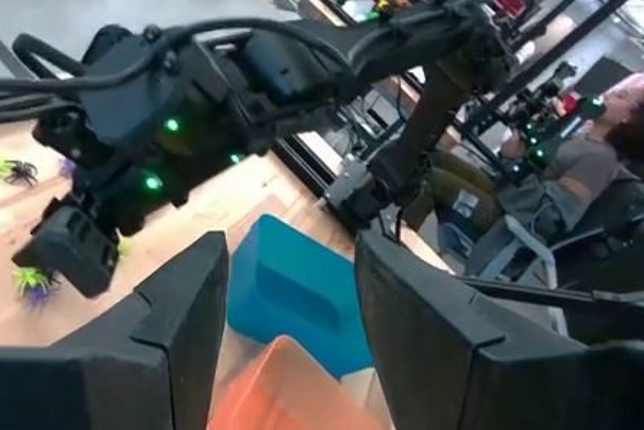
If the image centre were the origin and the x-axis pointed left, would the black spider at (23, 171)'s x value be positive or negative? -> Positive
If you push the black spider at (23, 171) sideways from its left side, as seen from the camera, does it move away from the gripper or toward the gripper? -> Toward the gripper
